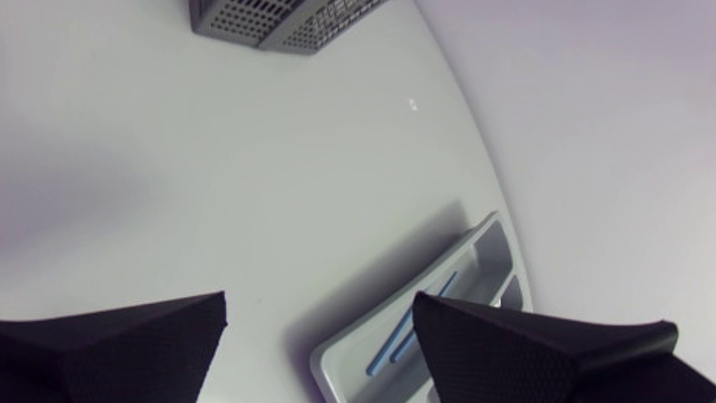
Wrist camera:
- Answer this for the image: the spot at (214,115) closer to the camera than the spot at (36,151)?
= no
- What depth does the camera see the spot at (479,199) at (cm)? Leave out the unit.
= 58.8
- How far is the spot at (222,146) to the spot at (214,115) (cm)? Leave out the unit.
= 2.7
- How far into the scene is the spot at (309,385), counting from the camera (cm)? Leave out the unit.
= 23.7
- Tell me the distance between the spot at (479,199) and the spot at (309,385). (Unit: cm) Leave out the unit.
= 45.2
